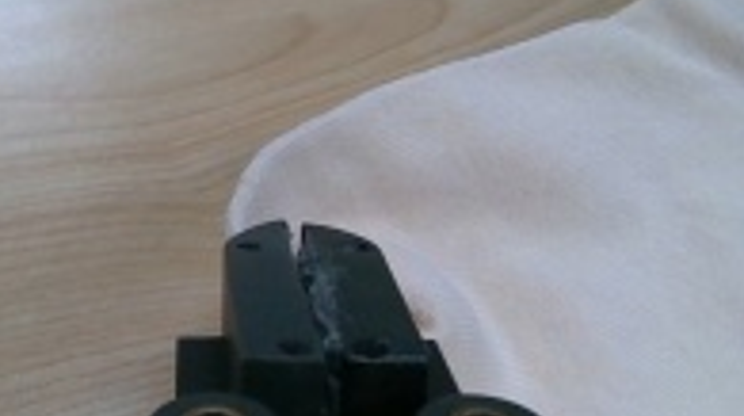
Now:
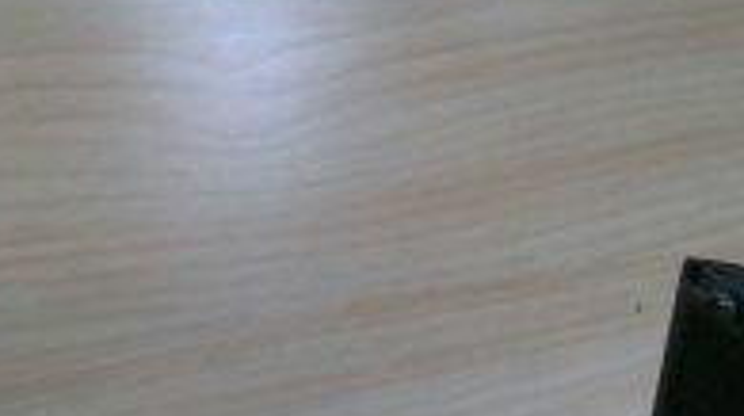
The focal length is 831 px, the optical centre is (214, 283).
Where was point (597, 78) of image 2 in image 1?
out of view
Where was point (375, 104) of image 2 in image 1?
out of view
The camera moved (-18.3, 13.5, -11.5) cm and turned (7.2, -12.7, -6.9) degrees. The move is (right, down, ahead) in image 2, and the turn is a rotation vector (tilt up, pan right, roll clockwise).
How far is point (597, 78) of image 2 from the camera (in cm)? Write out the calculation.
Match in image 1: out of view, so can't triangulate
Estimated depth ≈ 20.3 cm
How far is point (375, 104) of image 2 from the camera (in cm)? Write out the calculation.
Match in image 1: out of view, so can't triangulate
Estimated depth ≈ 19.1 cm
